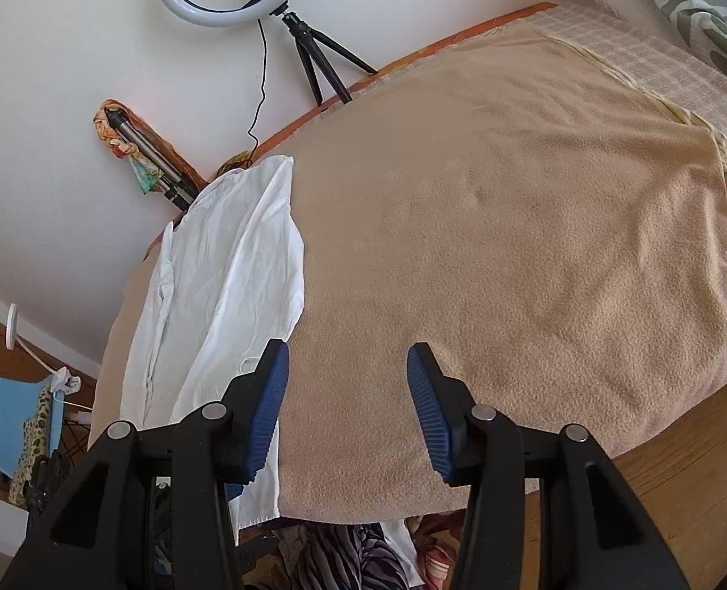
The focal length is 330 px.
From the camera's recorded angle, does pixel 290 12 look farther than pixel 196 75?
No

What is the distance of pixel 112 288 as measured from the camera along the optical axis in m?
0.947

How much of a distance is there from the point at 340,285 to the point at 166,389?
10.36 inches

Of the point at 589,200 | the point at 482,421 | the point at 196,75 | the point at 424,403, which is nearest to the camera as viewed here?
the point at 482,421

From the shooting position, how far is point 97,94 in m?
0.428

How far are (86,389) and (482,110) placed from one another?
2083 millimetres

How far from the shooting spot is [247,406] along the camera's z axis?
8.1 centimetres

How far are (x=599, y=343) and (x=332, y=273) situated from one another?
220 mm

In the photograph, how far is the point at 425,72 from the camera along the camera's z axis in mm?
391

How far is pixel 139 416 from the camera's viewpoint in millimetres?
338

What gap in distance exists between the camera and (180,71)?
0.453m

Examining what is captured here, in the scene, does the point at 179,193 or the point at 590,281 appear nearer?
the point at 590,281

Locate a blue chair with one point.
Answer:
[2, 409]

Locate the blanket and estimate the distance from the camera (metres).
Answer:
(528, 227), 0.204 metres

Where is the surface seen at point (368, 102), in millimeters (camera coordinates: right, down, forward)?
(12, -288, 432)

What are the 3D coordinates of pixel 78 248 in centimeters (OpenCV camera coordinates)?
(-93.8, -12.9, 76.7)

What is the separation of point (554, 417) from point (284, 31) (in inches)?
25.88

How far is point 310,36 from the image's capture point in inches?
16.16

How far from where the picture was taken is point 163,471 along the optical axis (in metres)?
0.064
